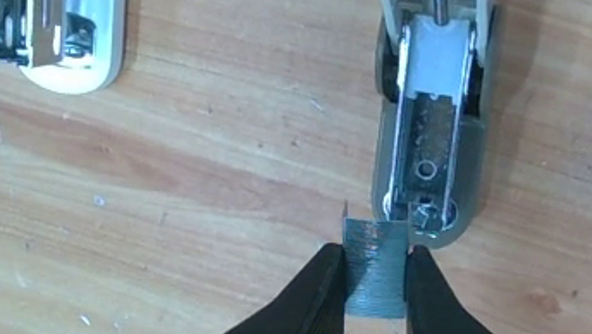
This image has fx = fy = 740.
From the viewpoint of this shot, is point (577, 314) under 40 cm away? yes
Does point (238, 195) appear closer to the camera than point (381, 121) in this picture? no
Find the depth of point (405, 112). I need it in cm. 17.4 cm
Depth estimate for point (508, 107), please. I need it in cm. 18.7 cm
